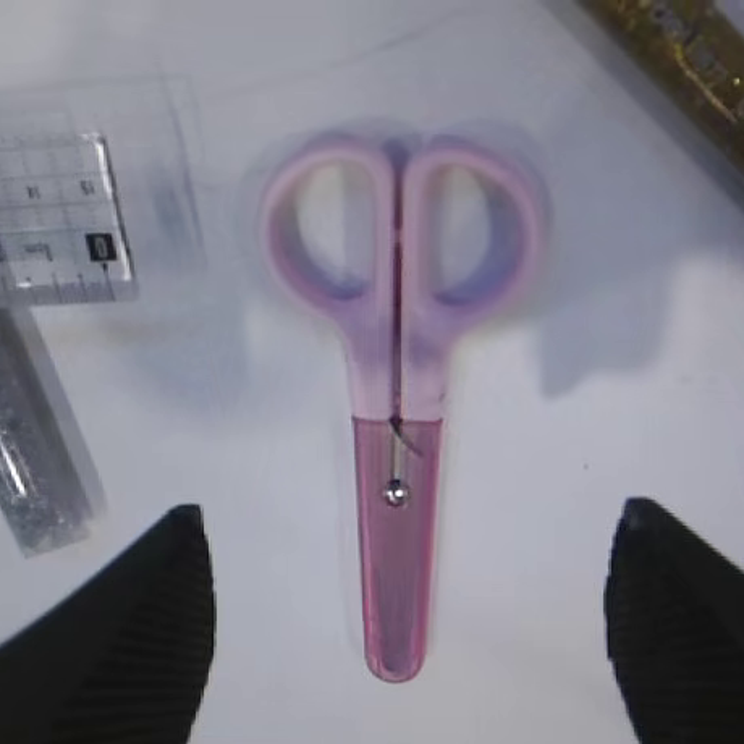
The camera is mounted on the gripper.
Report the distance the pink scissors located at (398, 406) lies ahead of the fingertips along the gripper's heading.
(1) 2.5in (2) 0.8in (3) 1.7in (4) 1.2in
3
